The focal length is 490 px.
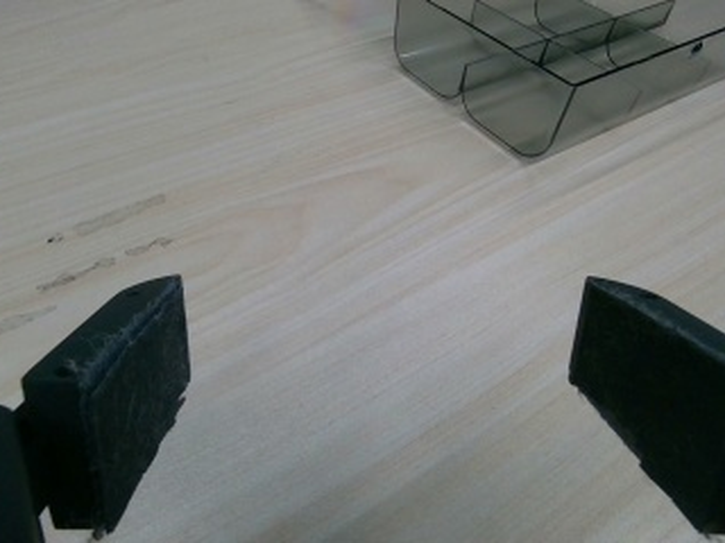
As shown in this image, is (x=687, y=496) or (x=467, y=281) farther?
(x=467, y=281)

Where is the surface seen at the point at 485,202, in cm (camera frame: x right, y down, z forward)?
(5.7, -3.2, 23.0)

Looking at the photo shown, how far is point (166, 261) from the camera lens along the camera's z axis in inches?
7.70

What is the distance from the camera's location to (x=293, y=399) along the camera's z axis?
0.164 m

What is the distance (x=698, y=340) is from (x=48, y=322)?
0.632 feet

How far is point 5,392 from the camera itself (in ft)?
0.512

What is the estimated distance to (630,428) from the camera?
8.5 centimetres

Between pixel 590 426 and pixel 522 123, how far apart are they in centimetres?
14.7

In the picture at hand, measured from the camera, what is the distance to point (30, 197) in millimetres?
212

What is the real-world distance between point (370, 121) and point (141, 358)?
8.45 inches

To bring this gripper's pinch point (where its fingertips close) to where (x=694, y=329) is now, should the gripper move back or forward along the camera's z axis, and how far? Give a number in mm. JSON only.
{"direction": "back", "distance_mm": 38}

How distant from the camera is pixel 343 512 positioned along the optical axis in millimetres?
143

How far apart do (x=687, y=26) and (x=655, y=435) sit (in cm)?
35.1

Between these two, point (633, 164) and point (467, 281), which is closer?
point (467, 281)

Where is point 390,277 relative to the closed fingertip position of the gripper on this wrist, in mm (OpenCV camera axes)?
(7, -5, 85)

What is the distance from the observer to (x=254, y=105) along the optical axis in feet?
0.877

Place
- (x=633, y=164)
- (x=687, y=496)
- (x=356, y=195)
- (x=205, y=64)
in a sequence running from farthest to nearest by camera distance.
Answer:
(x=205, y=64) > (x=633, y=164) > (x=356, y=195) > (x=687, y=496)

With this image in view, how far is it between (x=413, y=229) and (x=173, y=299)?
5.62 inches

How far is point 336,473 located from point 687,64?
0.272m

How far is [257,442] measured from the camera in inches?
6.04

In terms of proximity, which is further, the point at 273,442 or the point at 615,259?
the point at 615,259

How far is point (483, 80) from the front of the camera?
252 mm

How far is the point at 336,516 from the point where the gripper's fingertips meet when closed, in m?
0.071

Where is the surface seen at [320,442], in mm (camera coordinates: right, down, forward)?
(-13, 54, 155)

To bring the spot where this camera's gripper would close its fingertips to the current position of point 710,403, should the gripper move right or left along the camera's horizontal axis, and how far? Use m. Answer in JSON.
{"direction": "right", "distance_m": 0.044}

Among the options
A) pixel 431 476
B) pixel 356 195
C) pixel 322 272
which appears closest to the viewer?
pixel 431 476

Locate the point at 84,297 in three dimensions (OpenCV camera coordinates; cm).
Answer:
(-10.6, 1.0, 18.2)
